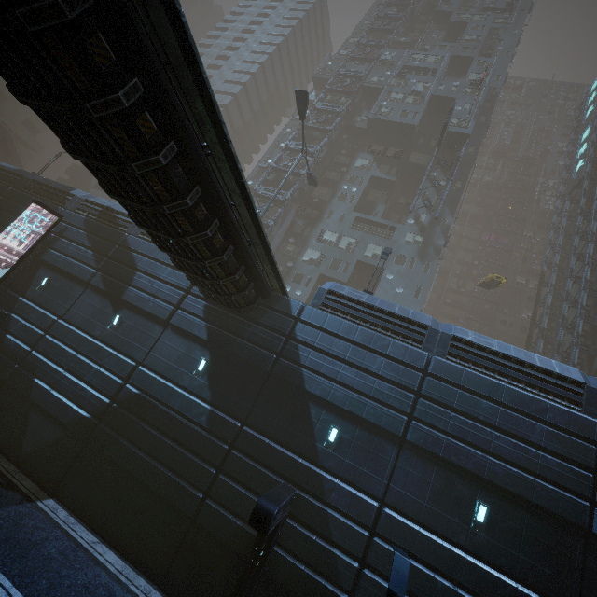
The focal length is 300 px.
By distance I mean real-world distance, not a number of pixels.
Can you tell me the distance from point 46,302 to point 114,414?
8.62 m

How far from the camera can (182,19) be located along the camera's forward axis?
5.20m

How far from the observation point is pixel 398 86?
3894 cm

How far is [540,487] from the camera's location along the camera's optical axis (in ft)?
33.3

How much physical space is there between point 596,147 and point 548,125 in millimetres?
41203

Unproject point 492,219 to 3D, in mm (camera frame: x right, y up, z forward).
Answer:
(39297, 15926, 60312)

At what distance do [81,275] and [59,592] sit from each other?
1415cm

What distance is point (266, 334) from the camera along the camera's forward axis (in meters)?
14.0

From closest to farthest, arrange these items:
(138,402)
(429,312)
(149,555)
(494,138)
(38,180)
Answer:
(149,555)
(138,402)
(38,180)
(429,312)
(494,138)

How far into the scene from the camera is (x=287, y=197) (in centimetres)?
3309

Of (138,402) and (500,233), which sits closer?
(138,402)

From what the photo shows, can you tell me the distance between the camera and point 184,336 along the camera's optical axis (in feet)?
48.4

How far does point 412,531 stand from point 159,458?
32.5 ft

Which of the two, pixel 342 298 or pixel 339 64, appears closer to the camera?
pixel 342 298

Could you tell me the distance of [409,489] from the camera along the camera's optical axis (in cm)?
1080

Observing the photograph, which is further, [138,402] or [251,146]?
[251,146]

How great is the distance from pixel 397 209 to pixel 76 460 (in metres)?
39.6

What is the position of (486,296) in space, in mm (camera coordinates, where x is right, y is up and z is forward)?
(33708, 418, 53531)

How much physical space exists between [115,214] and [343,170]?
89.8ft

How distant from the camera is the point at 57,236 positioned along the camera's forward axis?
18.9 metres

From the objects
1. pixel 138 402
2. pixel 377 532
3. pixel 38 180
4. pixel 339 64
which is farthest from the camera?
pixel 339 64

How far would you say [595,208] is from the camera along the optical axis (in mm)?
31984

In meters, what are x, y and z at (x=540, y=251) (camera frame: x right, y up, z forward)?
(45.39, 8.83, 55.97)
